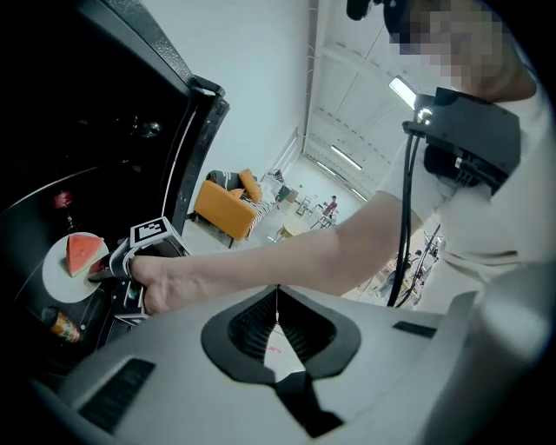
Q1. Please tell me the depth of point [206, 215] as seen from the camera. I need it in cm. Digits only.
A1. 132.4

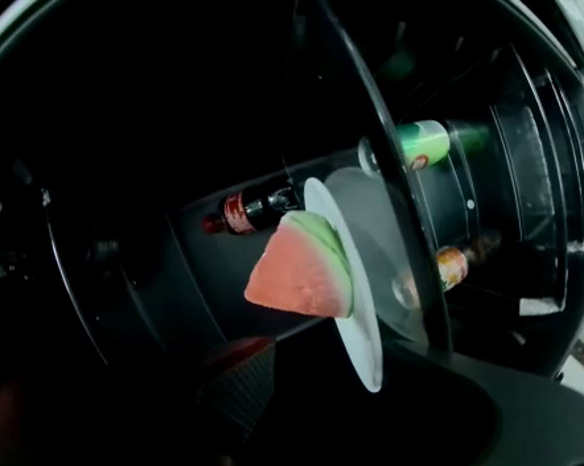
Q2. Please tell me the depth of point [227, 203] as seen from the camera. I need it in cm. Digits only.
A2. 26.9

